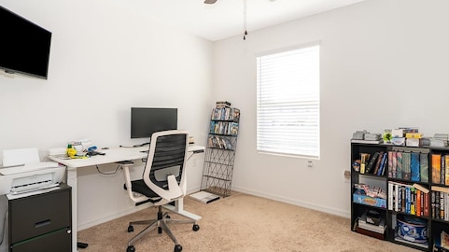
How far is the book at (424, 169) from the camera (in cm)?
232.0
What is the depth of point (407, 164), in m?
2.396
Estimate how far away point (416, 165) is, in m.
2.363
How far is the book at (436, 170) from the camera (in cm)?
225.6
